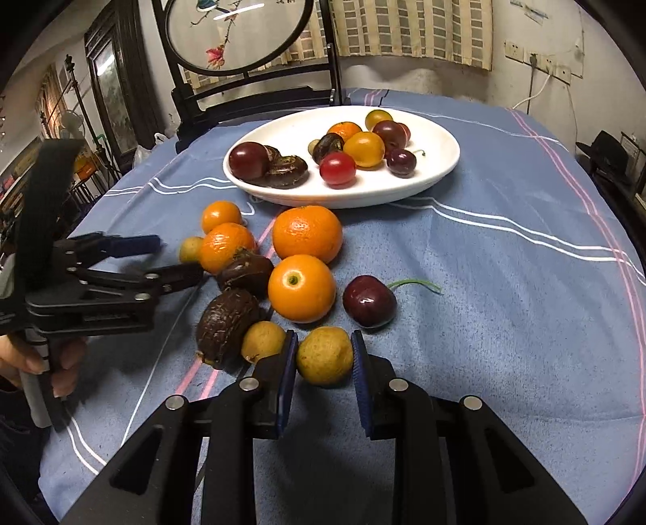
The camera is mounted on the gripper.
**Question:** Estimate depth: point column 181, row 397. Use a full sentence.
**Answer:** Seen from the camera, point column 181, row 397 lies at a depth of 6.5 centimeters.

**Question:** Estimate depth: point column 313, row 271. Use a full sentence.
**Answer:** Seen from the camera, point column 313, row 271 lies at a depth of 12.4 centimeters.

**Question:** Estimate depth: point column 307, row 239. Use a full sentence.
**Answer:** Seen from the camera, point column 307, row 239 lies at a depth of 14.3 centimeters.

**Question:** Estimate depth: point column 214, row 192. Use a full sentence.
**Answer:** Seen from the camera, point column 214, row 192 lies at a depth of 25.9 centimeters.

**Question:** Estimate depth: point column 426, row 305. Use a full sentence.
**Answer:** Seen from the camera, point column 426, row 305 lies at a depth of 13.8 centimeters.

**Question:** Estimate depth: point column 336, row 219. Use a full sentence.
**Answer:** Seen from the camera, point column 336, row 219 lies at a depth of 15.3 centimeters.

